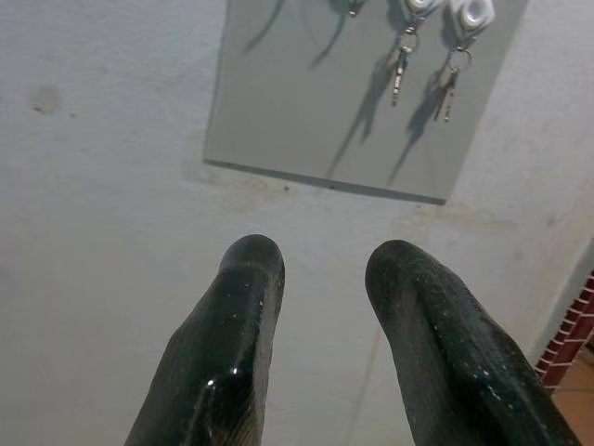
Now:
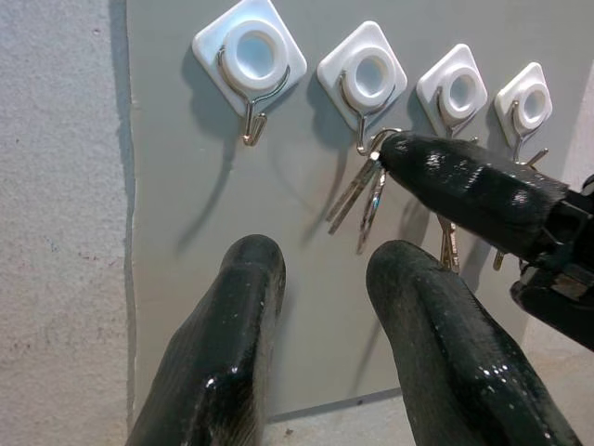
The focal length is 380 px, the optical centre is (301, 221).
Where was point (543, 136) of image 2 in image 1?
[486, 36]
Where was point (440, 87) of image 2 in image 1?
out of view
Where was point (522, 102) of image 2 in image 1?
[466, 5]
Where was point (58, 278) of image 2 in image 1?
[187, 50]
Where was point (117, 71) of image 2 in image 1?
out of view
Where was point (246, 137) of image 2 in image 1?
out of view
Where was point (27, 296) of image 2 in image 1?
[173, 56]
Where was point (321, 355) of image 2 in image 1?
[312, 143]
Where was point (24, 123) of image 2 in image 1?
out of view
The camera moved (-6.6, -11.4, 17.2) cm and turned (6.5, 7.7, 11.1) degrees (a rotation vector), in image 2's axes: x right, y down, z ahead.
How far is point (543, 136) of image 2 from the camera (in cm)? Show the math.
Same point in image 1: (486, 36)
Lens distortion: small
Corrected for the turn = (486, 36) rotated by (-6.5, -7.7, -11.1) degrees = (389, 70)
Parallax in x = 389 - 543 = -154 px
Pixels from centre = 389 - 301 = 88 px
Depth = (focal length · move right - pixels from centre · move ahead) / parallax = (380 · (-6.6) - 88 · 17.2) / (-154) = (-2508 - 1513.6) / (-154) = -4021.6 / (-154) = 26.1 cm
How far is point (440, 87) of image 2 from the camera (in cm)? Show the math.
Same point in image 1: out of view, so can't triangulate
Depth by eye ≈ 20.8 cm
